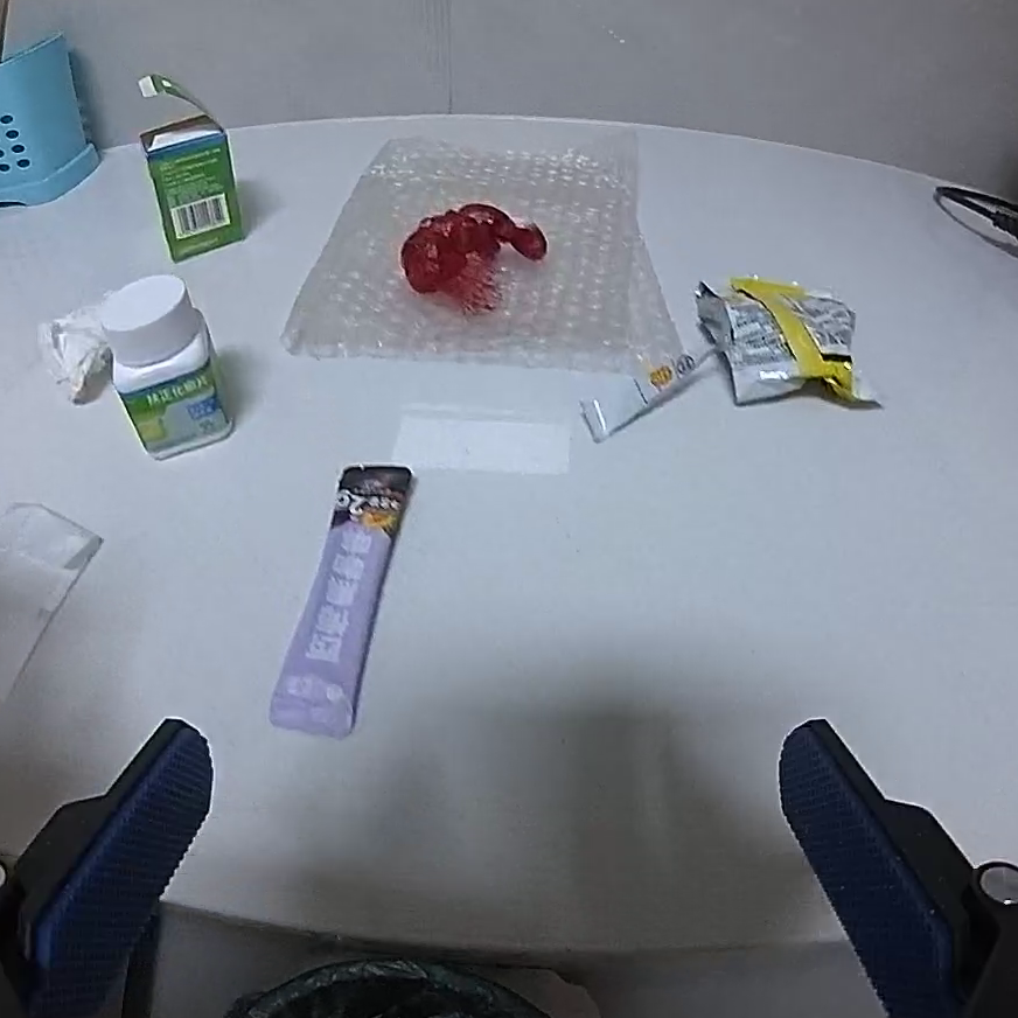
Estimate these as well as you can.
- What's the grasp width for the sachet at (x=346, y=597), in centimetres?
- 2.6 centimetres
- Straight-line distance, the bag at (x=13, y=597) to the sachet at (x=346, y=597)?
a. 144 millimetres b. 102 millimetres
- a
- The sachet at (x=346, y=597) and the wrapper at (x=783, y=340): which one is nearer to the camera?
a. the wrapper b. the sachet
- b
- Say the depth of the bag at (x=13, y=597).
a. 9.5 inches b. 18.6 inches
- a
